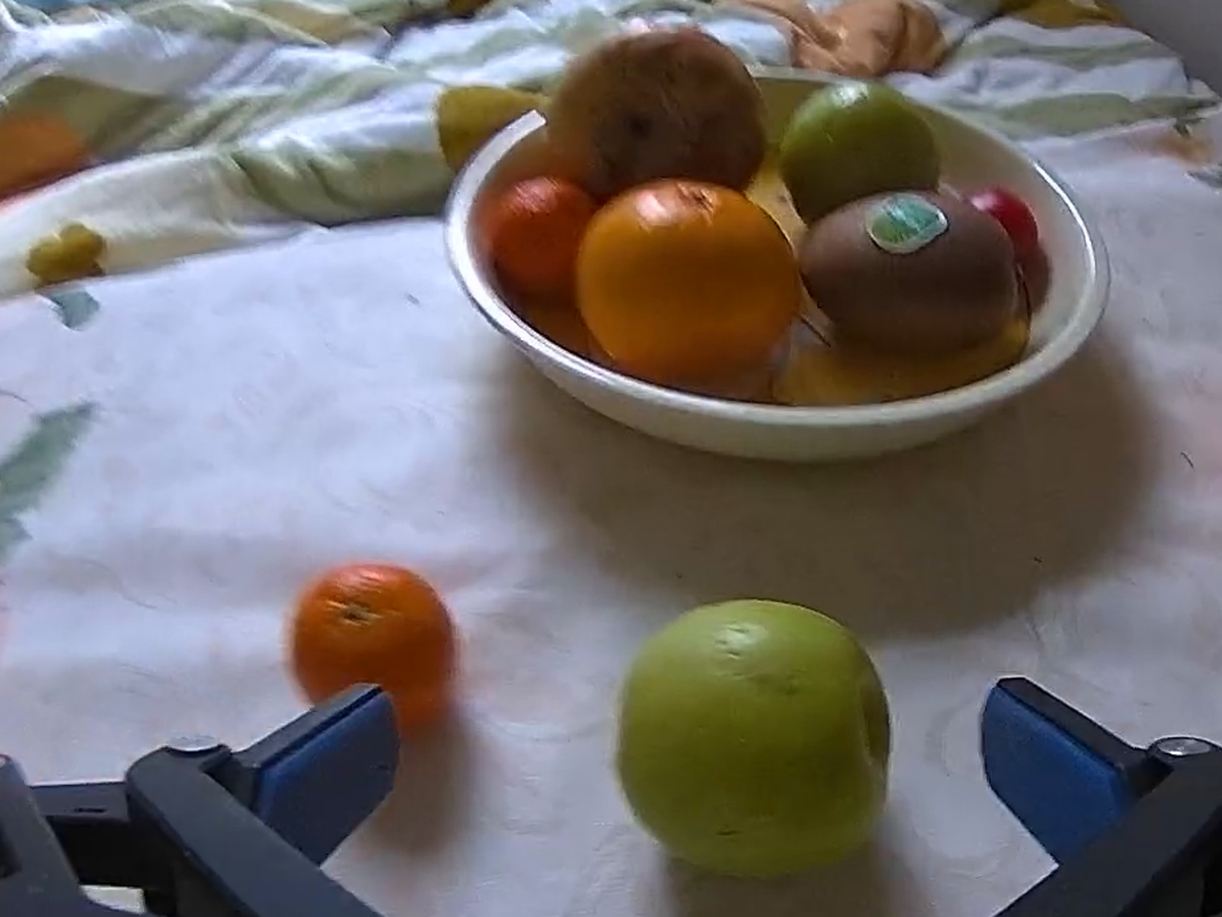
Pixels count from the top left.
Ranking the green fruit at pixel x=753, y=719 and the kiwi at pixel x=657, y=105 by distance from the camera, which comes out farther? Use a full sentence. -> In this photo, of the green fruit at pixel x=753, y=719 and the kiwi at pixel x=657, y=105, the more distant one is the kiwi.
100 millimetres: is the green fruit at pixel x=753, y=719 wider than that? Reply YES or NO. -> NO
